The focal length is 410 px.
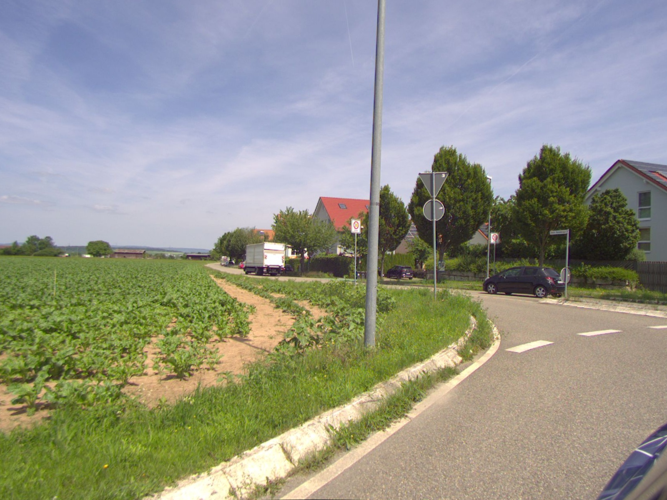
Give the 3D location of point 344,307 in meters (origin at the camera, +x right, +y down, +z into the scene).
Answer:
(0.35, 1.96, 14.67)

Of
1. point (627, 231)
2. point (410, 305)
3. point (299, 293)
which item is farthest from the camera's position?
point (627, 231)

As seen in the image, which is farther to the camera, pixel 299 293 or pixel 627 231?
pixel 627 231

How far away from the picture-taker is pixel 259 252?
4652 cm

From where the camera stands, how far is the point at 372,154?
5.55 meters

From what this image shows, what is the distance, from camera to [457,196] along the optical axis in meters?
28.8

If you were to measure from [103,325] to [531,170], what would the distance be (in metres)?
25.2

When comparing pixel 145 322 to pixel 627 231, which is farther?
pixel 627 231

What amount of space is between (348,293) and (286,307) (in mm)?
4671

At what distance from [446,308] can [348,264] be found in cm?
3886

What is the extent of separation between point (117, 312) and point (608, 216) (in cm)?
2923

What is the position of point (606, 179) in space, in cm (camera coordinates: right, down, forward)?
(2370, -588, 3699)

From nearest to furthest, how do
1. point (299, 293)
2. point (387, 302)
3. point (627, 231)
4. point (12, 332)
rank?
point (12, 332)
point (387, 302)
point (299, 293)
point (627, 231)

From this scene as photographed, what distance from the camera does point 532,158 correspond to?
2607 centimetres

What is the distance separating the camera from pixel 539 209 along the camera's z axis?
24313mm

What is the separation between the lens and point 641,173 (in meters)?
34.4

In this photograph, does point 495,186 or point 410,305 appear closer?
point 410,305

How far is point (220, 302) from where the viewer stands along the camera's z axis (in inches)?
580

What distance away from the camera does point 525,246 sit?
33223 millimetres

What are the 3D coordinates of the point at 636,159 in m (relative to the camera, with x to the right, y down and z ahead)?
(24.87, -7.19, 35.09)

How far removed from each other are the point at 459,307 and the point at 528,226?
57.8ft

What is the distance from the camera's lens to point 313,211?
1915 inches

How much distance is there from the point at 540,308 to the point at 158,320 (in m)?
11.5
